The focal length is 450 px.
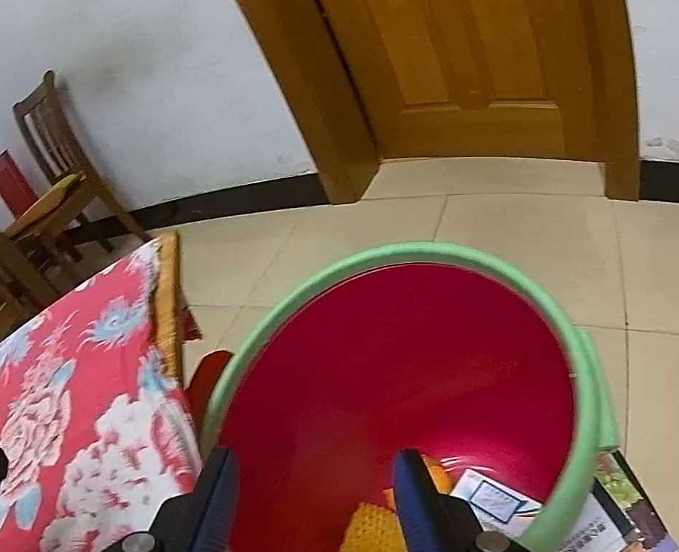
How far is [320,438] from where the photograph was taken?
37.1cm

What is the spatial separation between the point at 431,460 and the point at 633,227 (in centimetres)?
92.6

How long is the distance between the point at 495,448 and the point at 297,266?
991mm

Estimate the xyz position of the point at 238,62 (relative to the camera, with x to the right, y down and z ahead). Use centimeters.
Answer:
(-29.8, -67.1, 124.6)

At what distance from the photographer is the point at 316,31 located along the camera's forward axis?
1.27 m

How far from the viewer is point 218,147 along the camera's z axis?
152.6cm

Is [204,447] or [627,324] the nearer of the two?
[204,447]

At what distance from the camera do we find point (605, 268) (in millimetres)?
912

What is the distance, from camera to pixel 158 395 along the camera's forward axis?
0.26 meters

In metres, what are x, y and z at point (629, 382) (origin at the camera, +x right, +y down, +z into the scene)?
(0.549, 0.175, 0.691)

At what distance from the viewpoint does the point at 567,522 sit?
0.15 meters

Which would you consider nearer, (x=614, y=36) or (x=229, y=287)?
(x=614, y=36)

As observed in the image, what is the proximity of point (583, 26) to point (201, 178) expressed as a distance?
143.7cm

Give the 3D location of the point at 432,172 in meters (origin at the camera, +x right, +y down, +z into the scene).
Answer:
(0.313, -0.356, 1.462)

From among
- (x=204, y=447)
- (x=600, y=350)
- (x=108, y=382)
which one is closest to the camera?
(x=204, y=447)

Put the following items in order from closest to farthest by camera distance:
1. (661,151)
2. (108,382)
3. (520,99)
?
(108,382)
(661,151)
(520,99)

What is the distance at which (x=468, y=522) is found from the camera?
0.08 metres

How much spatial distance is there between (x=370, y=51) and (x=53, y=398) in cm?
137.3

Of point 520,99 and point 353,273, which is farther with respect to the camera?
point 520,99

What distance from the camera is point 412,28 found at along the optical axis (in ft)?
4.01

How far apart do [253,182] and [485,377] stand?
4.552 feet

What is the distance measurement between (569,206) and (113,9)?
1572mm

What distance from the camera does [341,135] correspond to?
4.595 ft
